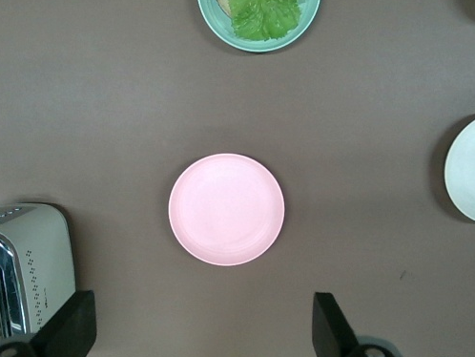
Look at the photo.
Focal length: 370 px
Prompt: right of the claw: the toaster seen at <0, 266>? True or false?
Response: False

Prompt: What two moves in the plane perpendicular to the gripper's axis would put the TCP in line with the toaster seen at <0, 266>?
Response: 29.6 centimetres to the left, 9.0 centimetres down

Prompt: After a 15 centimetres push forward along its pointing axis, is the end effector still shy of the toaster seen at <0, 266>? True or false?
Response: True

